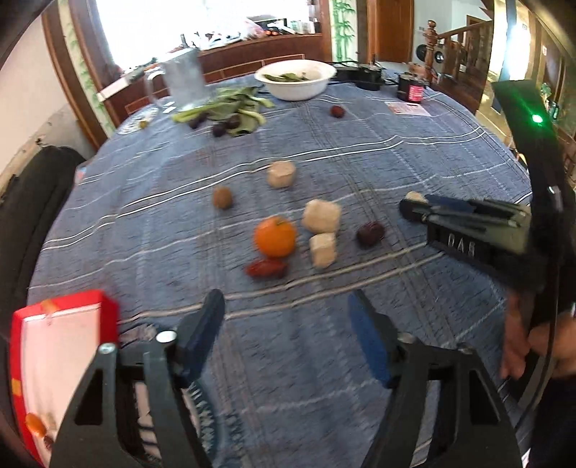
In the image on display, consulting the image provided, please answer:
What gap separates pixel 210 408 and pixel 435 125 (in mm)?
476

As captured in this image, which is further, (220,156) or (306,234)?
(220,156)

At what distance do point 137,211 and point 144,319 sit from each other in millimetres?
145

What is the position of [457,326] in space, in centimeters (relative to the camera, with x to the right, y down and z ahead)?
(13.5, 6.9, 12.4)

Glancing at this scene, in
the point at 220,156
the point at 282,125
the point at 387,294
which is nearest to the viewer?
the point at 387,294

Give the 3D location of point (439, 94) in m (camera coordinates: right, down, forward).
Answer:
(0.360, -0.337, 0.342)

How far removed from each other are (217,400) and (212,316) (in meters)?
0.086

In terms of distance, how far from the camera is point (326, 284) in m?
0.161

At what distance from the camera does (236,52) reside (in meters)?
0.729

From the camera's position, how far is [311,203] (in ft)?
0.584

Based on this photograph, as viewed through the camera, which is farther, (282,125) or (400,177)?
(282,125)

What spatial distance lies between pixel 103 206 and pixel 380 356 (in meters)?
0.380

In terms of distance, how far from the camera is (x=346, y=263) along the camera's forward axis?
0.169 m

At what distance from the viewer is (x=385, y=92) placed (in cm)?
37.2

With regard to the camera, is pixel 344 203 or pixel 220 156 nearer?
pixel 344 203

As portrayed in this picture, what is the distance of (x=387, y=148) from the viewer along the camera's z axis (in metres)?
0.249

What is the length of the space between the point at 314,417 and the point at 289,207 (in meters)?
0.175

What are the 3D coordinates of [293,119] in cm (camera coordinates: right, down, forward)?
(1.2, -18.0, 30.4)

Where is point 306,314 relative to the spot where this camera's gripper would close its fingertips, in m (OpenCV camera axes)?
(0.015, 0.020, 0.019)

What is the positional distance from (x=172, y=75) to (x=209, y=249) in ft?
1.236

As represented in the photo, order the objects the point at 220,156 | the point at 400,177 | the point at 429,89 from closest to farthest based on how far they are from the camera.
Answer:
the point at 400,177 → the point at 220,156 → the point at 429,89

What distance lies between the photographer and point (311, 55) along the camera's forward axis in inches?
31.44

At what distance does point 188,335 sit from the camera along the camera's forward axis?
0.071 m

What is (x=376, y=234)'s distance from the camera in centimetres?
16.8

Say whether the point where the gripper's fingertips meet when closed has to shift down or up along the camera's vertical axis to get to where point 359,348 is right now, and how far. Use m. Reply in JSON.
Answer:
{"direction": "down", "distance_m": 0.041}

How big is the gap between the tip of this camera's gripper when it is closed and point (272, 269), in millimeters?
34

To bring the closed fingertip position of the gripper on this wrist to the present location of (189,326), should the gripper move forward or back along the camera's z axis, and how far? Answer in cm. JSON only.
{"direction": "back", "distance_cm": 5.4}
